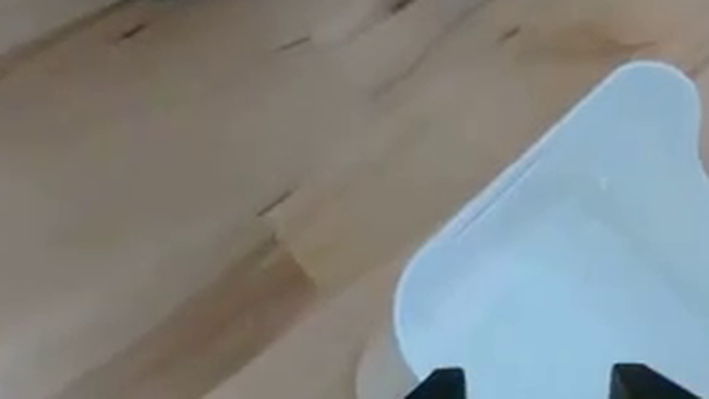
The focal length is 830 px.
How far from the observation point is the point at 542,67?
14.12 inches

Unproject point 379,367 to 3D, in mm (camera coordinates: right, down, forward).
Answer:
(9, 55, 268)

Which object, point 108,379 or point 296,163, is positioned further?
point 296,163

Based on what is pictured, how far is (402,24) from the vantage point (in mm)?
349

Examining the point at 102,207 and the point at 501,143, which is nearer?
the point at 102,207

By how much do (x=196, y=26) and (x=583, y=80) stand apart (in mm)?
164

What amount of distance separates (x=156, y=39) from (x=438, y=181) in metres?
0.12

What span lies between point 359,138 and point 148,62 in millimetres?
80

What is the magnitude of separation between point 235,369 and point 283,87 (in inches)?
4.36

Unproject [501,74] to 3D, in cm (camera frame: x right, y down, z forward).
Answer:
(6.4, -5.3, 35.1)

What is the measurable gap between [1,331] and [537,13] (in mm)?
252

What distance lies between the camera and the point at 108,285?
0.27m

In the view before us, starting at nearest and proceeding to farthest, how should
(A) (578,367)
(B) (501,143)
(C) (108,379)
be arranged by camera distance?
(C) (108,379)
(A) (578,367)
(B) (501,143)

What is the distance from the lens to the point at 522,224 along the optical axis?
31.7 centimetres

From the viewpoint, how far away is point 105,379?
26.0 centimetres

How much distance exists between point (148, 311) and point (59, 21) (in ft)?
0.37

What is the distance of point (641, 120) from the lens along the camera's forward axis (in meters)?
0.27

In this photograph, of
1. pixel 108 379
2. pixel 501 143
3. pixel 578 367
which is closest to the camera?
pixel 108 379

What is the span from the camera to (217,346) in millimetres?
272

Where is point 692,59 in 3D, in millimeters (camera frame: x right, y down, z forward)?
(163, -68, 384)

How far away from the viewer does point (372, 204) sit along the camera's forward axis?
308 mm

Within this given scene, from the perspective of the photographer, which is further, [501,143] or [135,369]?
[501,143]

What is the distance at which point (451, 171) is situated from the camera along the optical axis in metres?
0.32
